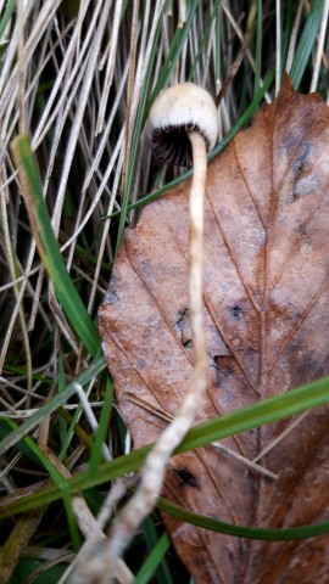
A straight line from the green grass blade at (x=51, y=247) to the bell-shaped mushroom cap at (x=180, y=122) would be three centimetres long.
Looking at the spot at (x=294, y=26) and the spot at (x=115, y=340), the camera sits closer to the spot at (x=115, y=340).
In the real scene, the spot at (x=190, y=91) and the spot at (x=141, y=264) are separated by three centimetres, point to point.
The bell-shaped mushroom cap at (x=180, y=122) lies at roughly seventeen centimetres from the camera.
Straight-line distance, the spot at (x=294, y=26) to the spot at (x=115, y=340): seven centimetres.
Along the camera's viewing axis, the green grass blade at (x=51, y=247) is sixteen centimetres out.
